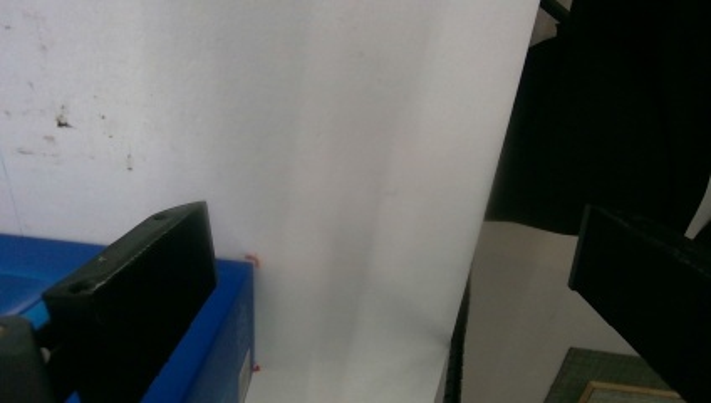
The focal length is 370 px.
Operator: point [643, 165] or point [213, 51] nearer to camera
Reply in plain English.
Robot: Comparing point [643, 165] and point [213, 51], the smaller distance from the camera belongs to point [213, 51].
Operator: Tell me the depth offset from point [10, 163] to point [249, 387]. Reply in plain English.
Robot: Along the viewing axis, point [249, 387] lies beyond point [10, 163] by 0.044 m.
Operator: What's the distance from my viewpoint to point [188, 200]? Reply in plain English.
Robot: The image puts point [188, 200] at a depth of 0.227 m.
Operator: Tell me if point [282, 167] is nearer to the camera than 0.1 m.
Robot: no
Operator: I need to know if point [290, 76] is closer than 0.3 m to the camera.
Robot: yes
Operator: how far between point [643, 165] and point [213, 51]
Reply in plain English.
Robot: From point [643, 165] to point [213, 51] it is 0.355 m.
